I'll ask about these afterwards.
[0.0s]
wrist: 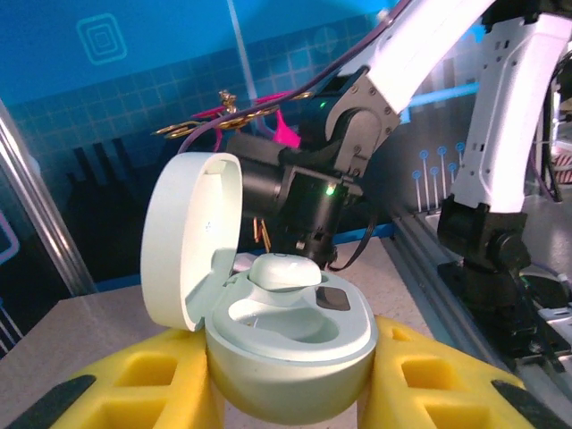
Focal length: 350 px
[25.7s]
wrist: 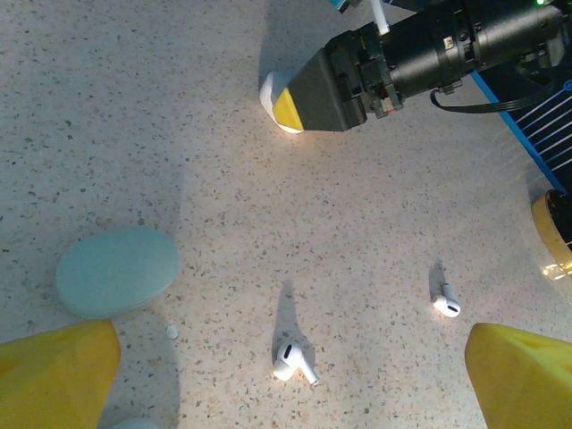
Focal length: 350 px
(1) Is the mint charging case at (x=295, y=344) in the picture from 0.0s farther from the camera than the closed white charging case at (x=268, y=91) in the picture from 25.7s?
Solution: no
